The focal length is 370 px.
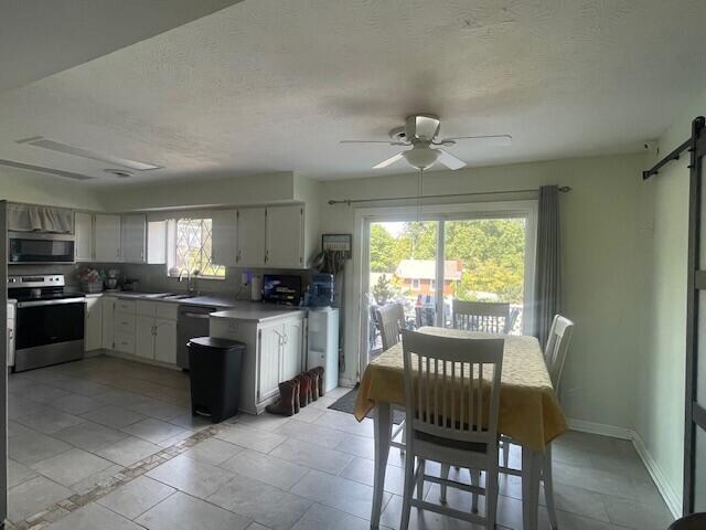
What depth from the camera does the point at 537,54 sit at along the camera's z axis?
1.63 metres

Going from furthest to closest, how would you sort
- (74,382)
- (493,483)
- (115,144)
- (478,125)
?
(74,382) → (115,144) → (478,125) → (493,483)

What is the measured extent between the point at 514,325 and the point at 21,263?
574 cm

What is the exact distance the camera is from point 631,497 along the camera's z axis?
2322mm

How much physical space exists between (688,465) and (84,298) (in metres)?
6.15

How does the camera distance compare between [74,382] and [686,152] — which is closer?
[686,152]

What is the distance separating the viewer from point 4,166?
395 centimetres

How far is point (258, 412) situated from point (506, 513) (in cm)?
217

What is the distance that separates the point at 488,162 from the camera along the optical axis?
136 inches

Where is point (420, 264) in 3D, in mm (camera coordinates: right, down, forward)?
(728, -6, 3971)

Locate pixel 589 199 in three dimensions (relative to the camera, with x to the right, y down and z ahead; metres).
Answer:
(2.04, -0.56, 3.18)

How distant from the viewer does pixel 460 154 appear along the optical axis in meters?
3.17

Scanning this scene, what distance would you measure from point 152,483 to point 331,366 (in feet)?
6.78

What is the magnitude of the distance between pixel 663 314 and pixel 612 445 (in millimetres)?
1196

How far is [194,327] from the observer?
4.31 metres

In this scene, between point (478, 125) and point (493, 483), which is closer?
point (493, 483)

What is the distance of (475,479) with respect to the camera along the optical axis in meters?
2.25

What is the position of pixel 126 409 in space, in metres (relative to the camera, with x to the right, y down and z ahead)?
(-2.11, 1.34, 3.44)

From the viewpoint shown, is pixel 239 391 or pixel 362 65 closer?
pixel 362 65

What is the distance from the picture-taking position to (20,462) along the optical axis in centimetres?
253

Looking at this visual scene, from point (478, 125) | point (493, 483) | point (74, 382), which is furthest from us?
point (74, 382)

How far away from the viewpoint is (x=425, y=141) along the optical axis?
2.37m

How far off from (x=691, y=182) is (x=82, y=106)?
3.59 meters
